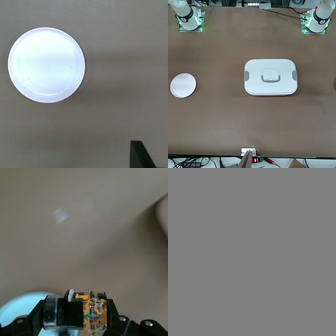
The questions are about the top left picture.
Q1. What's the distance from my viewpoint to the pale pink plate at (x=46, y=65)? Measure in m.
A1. 0.548

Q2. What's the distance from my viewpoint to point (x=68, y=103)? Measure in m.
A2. 0.577

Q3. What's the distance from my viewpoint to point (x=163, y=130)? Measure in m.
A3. 0.593

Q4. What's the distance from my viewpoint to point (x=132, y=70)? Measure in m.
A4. 0.555

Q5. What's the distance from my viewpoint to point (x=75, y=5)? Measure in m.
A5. 0.512

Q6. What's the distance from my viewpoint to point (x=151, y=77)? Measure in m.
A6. 0.558

